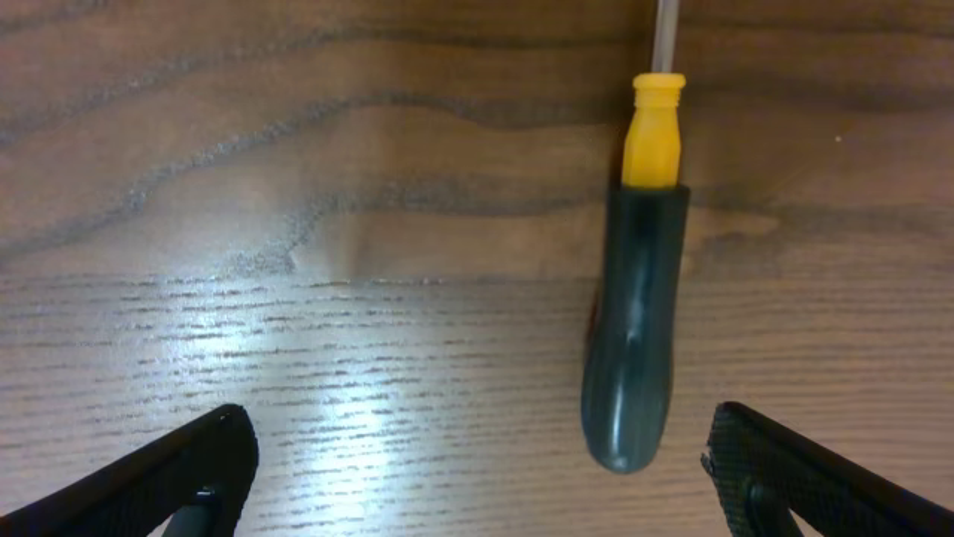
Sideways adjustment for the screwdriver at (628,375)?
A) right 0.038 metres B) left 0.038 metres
A) right 0.038 metres
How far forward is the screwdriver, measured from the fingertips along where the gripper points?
0.025 metres
